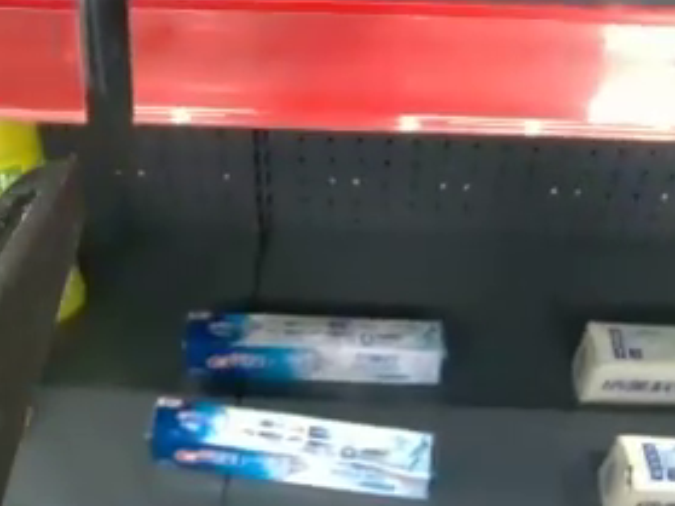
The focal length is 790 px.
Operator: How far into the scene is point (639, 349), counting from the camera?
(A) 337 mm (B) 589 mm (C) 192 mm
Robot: B
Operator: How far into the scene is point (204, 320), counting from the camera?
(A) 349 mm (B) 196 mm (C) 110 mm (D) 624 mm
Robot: D
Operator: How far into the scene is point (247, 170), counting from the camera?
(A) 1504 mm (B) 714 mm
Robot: B
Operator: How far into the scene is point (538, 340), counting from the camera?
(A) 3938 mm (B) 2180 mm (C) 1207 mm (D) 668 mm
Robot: D
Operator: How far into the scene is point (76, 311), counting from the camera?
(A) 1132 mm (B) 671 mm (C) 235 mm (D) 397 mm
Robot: B
